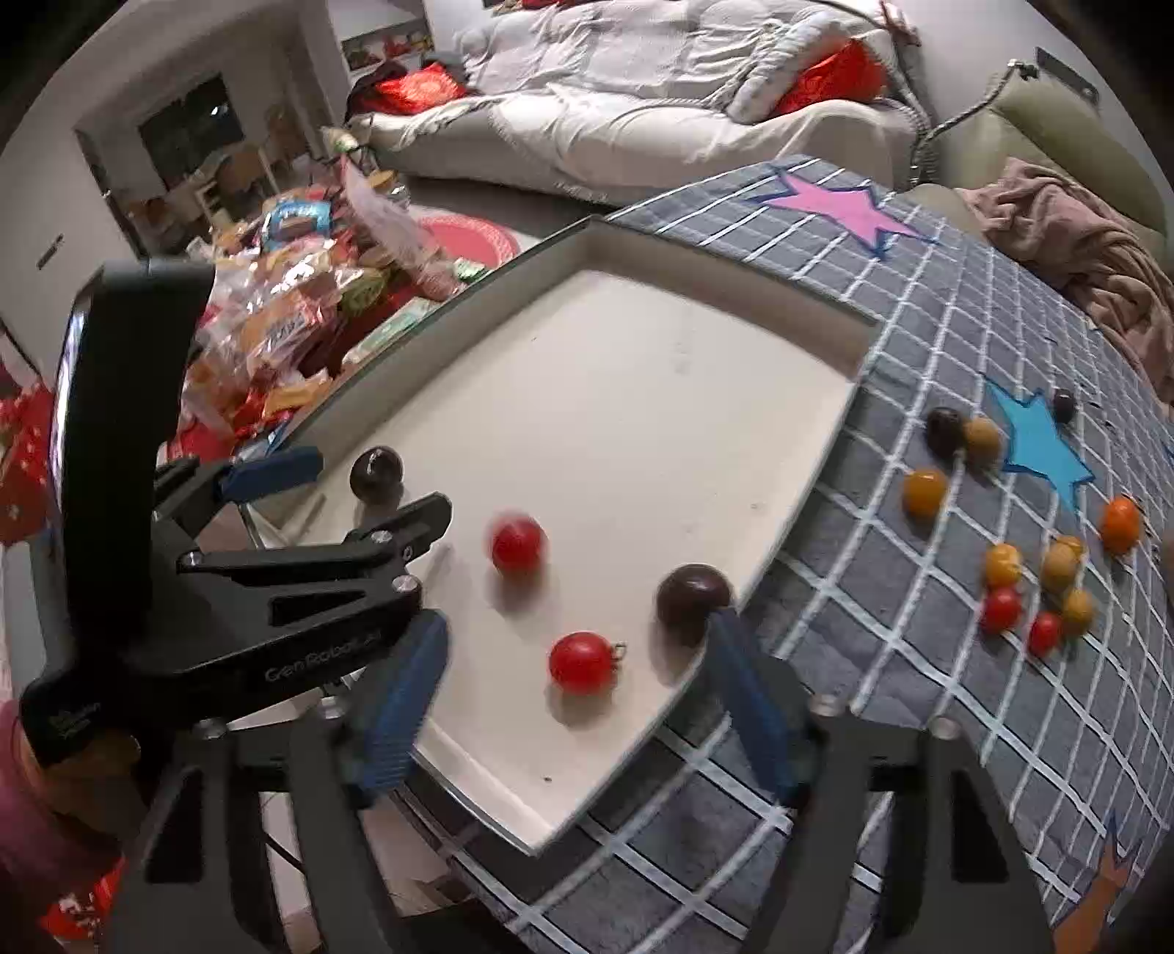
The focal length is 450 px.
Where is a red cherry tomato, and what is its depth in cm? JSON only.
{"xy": [580, 657], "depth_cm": 14.0}
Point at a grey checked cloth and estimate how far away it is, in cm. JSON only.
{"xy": [870, 607], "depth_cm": 15.5}
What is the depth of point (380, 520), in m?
0.142
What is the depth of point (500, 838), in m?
0.128
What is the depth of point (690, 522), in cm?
18.3
